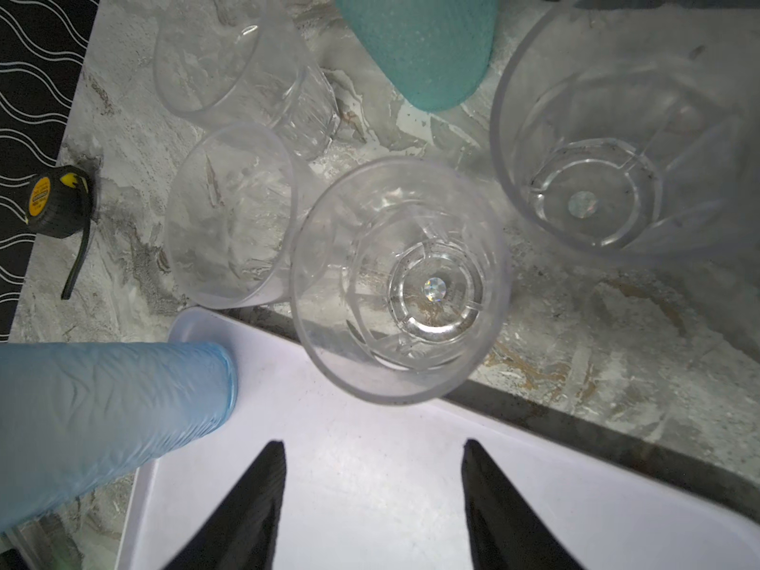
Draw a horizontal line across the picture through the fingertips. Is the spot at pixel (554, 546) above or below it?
In the picture, the spot at pixel (554, 546) is below the fingertips.
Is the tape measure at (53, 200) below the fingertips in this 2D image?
No.
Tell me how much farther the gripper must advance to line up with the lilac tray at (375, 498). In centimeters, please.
5.6 cm along the approach axis.
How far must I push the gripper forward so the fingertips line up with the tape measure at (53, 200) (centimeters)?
The tape measure at (53, 200) is 26.1 cm ahead.
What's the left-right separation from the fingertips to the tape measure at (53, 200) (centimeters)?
Something like 33.2 cm left.
